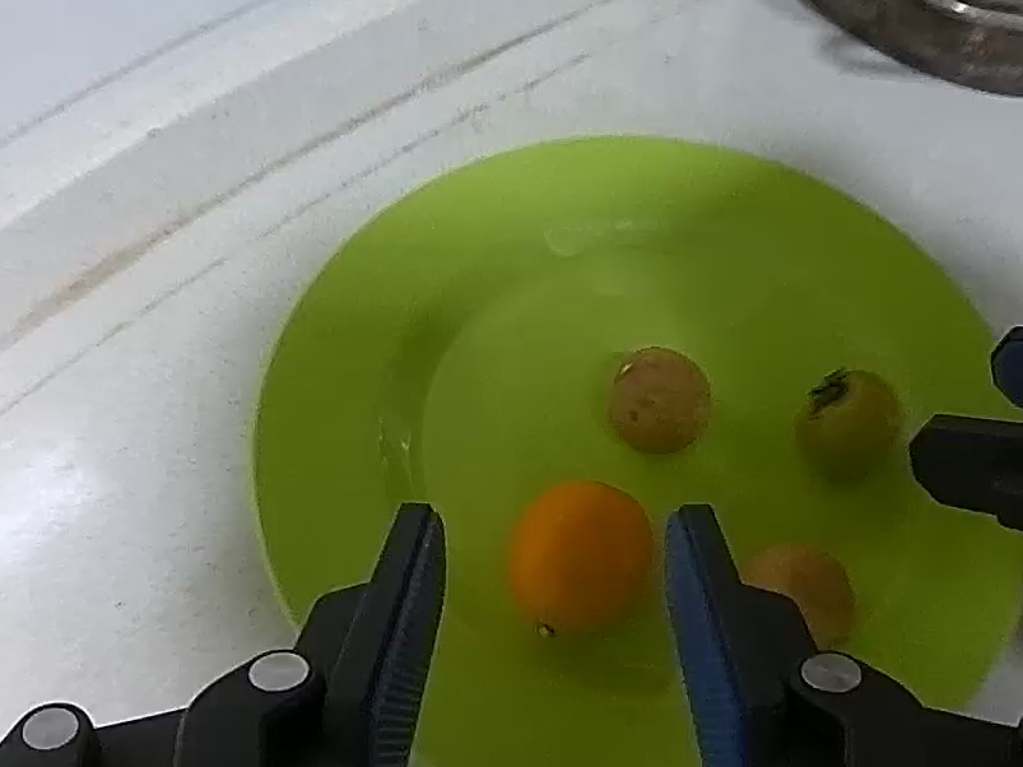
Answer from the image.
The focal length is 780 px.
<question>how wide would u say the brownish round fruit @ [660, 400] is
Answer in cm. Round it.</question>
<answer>3 cm</answer>
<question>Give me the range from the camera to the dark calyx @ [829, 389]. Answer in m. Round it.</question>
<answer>0.20 m</answer>
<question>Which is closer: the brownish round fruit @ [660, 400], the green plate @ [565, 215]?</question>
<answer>the brownish round fruit</answer>
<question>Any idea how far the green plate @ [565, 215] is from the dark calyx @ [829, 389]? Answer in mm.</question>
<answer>107 mm</answer>
